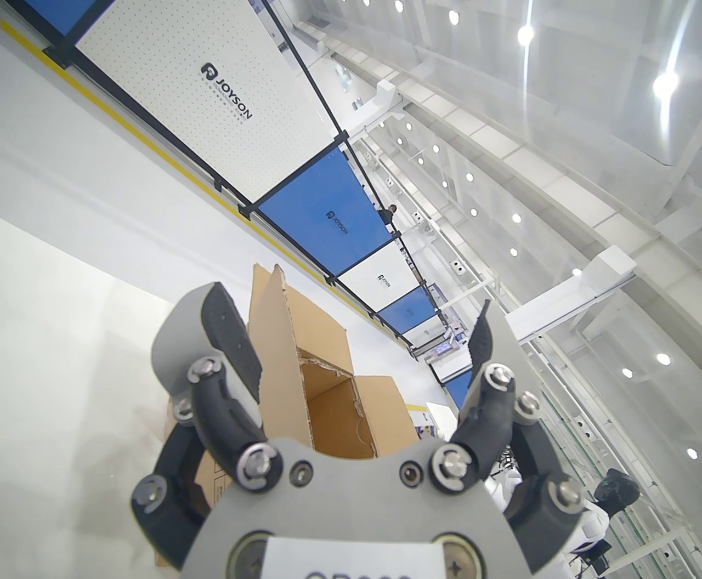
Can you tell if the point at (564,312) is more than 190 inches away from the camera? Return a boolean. true
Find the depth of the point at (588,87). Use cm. 558.0 centimeters or so.
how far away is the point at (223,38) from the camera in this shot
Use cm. 151.1 centimeters.
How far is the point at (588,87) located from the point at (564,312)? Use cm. Looks like 545.8 centimeters.
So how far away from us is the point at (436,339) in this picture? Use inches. The depth is 266.1 inches.
